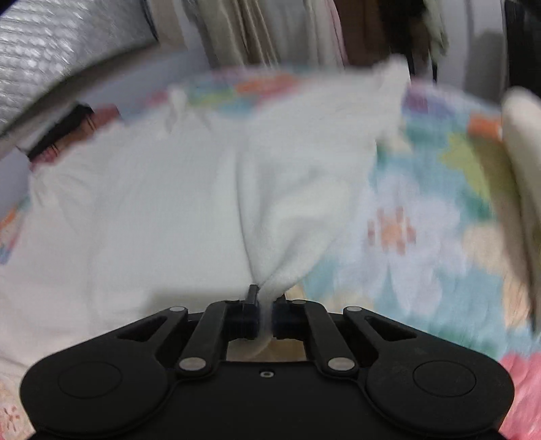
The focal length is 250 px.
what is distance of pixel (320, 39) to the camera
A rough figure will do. 0.70 meters
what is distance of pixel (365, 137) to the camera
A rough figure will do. 0.29 meters
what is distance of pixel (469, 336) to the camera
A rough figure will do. 0.12 meters
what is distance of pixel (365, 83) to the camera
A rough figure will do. 0.47 meters
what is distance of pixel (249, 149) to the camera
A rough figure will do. 0.30 meters
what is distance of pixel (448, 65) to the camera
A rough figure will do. 0.70 meters
